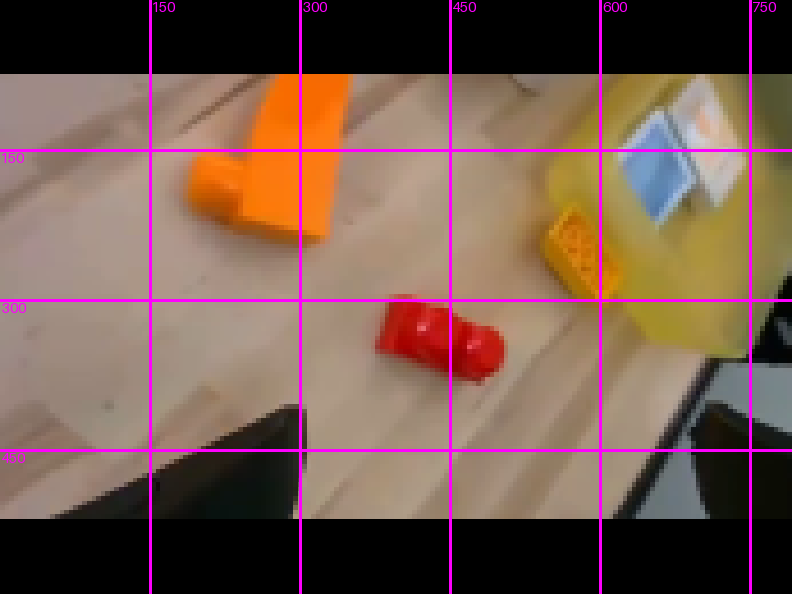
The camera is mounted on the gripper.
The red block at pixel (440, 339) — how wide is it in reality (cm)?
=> Approx. 3.2 cm.
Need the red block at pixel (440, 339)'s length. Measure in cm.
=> Approx. 6.7 cm.
